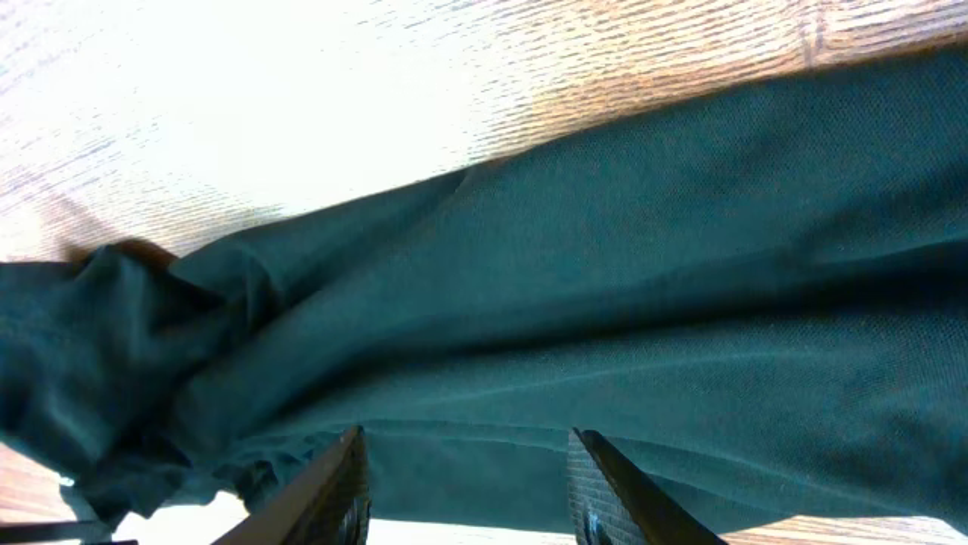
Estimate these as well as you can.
What distance along the pointing axis separates the jaws from the garment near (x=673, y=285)? Measure in m. Format: JSON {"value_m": 0.083}
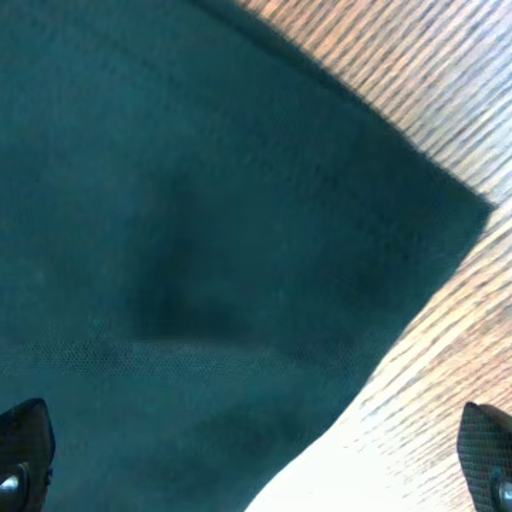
What distance along the pointing axis separates the jaws from the garment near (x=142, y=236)? Measure in m. Format: JSON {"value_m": 0.031}
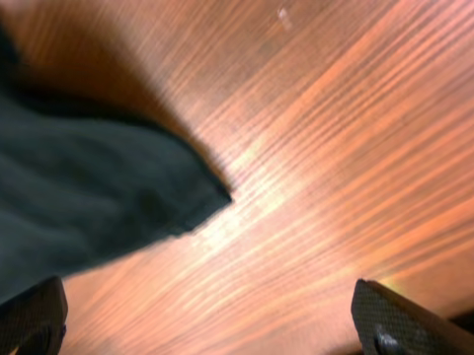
What distance along the pointing axis separates the jaws from the garment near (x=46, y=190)? Measure in m. Format: JSON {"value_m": 0.066}
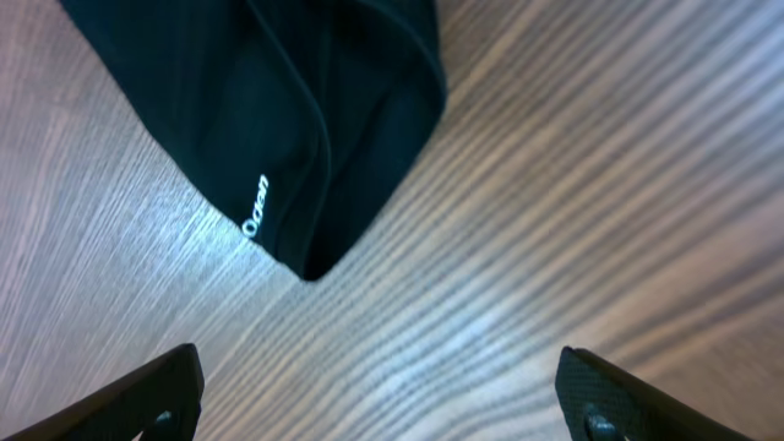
What distance along the pointing axis separates the jaws from the garment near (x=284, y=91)? Measure in m. Format: JSON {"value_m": 0.086}
